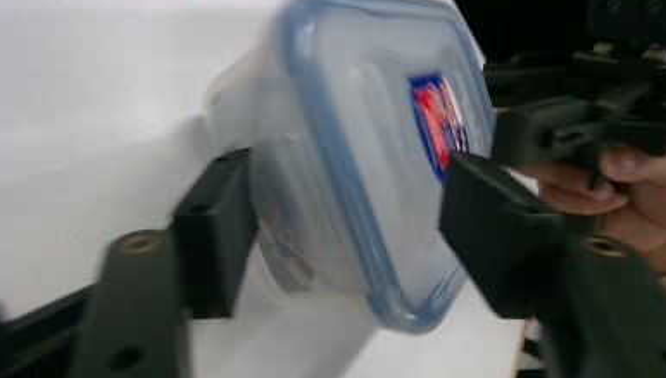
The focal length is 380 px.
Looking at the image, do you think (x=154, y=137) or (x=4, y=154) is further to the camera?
(x=154, y=137)

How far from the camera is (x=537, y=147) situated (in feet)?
0.50

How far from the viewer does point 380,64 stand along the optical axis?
0.11 metres

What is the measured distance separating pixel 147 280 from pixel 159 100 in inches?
2.99

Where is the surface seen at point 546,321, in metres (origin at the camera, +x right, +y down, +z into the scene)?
(0.041, 0.026, 0.073)

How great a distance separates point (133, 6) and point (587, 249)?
0.480 feet

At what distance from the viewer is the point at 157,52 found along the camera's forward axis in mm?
124

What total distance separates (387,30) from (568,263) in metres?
0.09

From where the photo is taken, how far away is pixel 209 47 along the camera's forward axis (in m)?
0.14

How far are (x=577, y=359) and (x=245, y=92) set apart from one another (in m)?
0.09

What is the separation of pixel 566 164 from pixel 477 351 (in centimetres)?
10.6

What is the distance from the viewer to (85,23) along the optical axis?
11.0 cm

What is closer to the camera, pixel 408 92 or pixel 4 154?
pixel 4 154

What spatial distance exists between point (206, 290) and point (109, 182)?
0.157 ft

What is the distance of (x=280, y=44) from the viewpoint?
9.0 centimetres

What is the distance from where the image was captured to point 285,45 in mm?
90

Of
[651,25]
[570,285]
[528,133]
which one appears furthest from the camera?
[651,25]

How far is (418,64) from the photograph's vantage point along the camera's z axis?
135 mm

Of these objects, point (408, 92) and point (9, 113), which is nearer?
point (9, 113)

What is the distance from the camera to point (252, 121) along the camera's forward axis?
0.10 meters

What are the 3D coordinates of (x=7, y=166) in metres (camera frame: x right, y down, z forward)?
(-0.076, -0.005, 0.085)

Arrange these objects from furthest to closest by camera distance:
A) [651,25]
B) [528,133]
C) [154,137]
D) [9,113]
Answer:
[651,25] > [528,133] > [154,137] > [9,113]

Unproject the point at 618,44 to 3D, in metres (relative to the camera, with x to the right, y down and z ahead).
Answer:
(0.157, -0.080, 0.208)
